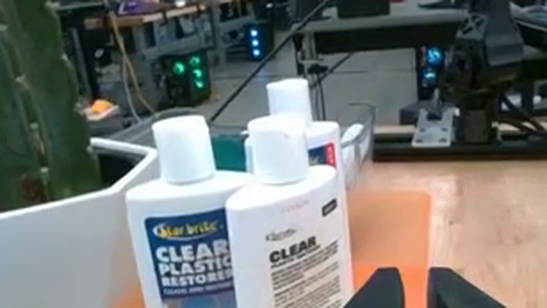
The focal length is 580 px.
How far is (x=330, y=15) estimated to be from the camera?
1.22 meters

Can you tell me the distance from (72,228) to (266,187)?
133mm

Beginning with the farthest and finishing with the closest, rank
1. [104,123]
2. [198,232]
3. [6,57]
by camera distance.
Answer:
[104,123]
[6,57]
[198,232]

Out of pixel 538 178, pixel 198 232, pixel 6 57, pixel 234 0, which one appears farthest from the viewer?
pixel 234 0

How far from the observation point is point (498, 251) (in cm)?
48.0

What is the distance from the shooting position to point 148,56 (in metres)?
4.66

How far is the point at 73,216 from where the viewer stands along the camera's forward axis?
0.34 metres

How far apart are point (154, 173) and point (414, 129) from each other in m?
0.52

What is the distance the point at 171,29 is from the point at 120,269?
4.84 metres

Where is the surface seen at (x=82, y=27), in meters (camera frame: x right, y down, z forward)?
(-1.317, -0.883, 4.326)

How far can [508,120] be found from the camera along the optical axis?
724mm

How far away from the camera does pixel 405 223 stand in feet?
1.53

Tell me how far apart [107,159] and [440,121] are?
1.715 feet

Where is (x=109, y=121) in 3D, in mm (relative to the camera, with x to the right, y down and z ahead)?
(-1113, -215, 4203)

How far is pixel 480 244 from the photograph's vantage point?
1.636 ft

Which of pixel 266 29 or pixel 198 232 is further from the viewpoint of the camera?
pixel 266 29

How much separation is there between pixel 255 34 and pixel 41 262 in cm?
484.1

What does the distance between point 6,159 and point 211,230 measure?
151mm

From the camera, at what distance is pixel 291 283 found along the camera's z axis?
27.6 cm

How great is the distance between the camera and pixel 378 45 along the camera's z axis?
1140 millimetres

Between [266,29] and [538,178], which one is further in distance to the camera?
[266,29]

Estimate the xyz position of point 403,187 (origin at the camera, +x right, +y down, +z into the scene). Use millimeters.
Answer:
(150, 39, 650)

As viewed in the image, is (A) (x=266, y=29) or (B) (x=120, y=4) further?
(A) (x=266, y=29)
